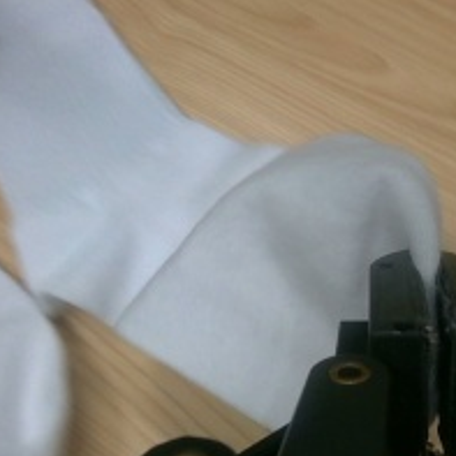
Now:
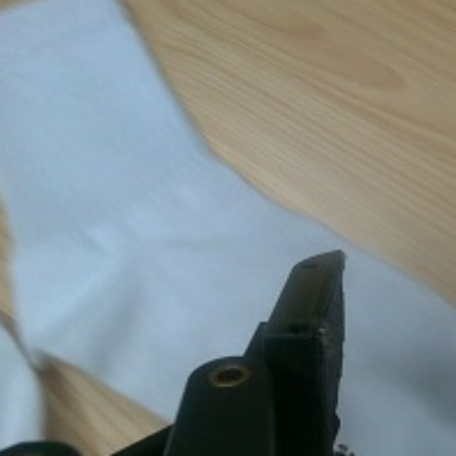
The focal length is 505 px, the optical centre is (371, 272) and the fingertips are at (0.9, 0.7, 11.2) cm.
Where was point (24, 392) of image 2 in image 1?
[47, 346]
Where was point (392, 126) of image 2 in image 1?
[378, 105]
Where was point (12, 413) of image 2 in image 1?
[38, 365]
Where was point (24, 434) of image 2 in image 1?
[50, 384]
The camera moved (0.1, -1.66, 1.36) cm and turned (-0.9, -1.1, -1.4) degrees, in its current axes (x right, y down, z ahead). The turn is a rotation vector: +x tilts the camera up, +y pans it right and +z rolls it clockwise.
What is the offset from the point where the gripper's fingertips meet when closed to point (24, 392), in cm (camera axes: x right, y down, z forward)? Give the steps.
Same point in image 1: (47, 346)
Lens distortion: small
With the camera's turn undone = (47, 346) rotated by (0.9, 1.1, 1.4) degrees = (60, 329)
Shift in y = 329 - 392 = -63 px
Pixels from centre = 329 - 272 = 57 px
Depth = (focal length * move down - pixels from centre * move ahead) / shift = (505 * (-1.66) - 57 * 1.36) / (-63) = (-838.3 - 77.52) / (-63) = -915.82 / (-63) = 14.5 cm
Right of the camera = (x - centre x) * depth / focal length = (24 - 371) * 14.5 / 505 = -10.0 cm
Down from the camera = (y - centre y) * depth / focal length = (392 - 272) * 14.5 / 505 = 3.4 cm
From the fingertips = (right, down, depth) - fingertips = (-10.0, 3.4, 14.5) - (0.9, 0.7, 11.2) = (-10.9, 2.7, 3.3) cm
Between the fingers? no
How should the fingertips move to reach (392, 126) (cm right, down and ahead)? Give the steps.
Same point in image 1: (378, 105)
Lens distortion: small
With the camera's turn undone = (378, 105) rotated by (0.9, 1.1, 1.4) degrees = (392, 96)
Shift in y = 96 - 126 = -30 px
Pixels from centre = 96 - 272 = -176 px
Depth = (focal length * move down - pixels from centre * move ahead) / shift = (505 * (-1.66) - (-176) * 1.36) / (-30) = (-838.3 - (-239.36)) / (-30) = -598.94 / (-30) = 20.0 cm
Right of the camera = (x - centre x) * depth / focal length = (392 - 371) * 20.0 / 505 = 0.8 cm
Down from the camera = (y - centre y) * depth / focal length = (126 - 272) * 20.0 / 505 = -5.8 cm
From the fingertips = (right, down, depth) - fingertips = (0.8, -5.8, 20.0) - (0.9, 0.7, 11.2) = (-0.1, -6.5, 8.8) cm
Between the fingers? no
